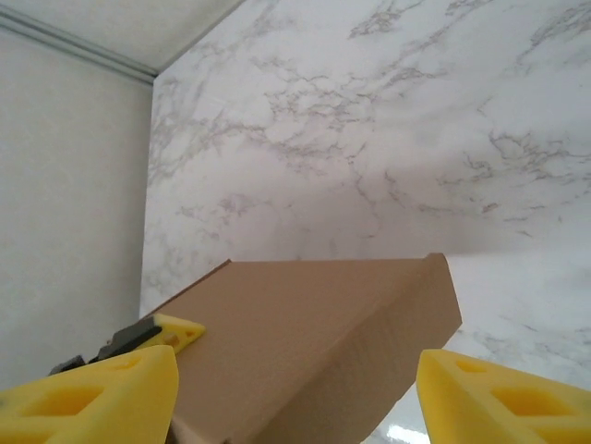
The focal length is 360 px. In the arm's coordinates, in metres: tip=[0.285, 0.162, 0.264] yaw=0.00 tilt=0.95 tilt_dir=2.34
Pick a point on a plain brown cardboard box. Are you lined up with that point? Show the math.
Plain brown cardboard box: pixel (305, 358)
Going straight down, the gripper lands at: (535, 322)
Offset right in the picture ≈ -0.058 m
Offset up in the picture ≈ -0.011 m
Picture right, in the arm's axes = (cos(yaw), sin(yaw)) = (cos(0.00), sin(0.00)) = (1.000, 0.000)
Picture up, in the arm's axes = (-sin(yaw), cos(yaw)) = (0.000, 1.000)
Move = offset right × picture right + offset up × picture up = -0.058 × (1.000, 0.000) + (-0.011) × (0.000, 1.000) = (-0.058, -0.011) m
New position = tip + move = (0.285, 0.162) + (-0.058, -0.011) = (0.227, 0.151) m
Length of the move = √((-0.058)² + (-0.011)²) = 0.059 m
Lined up (within 0.02 m)? 0.059 ≥ 0.02, so no
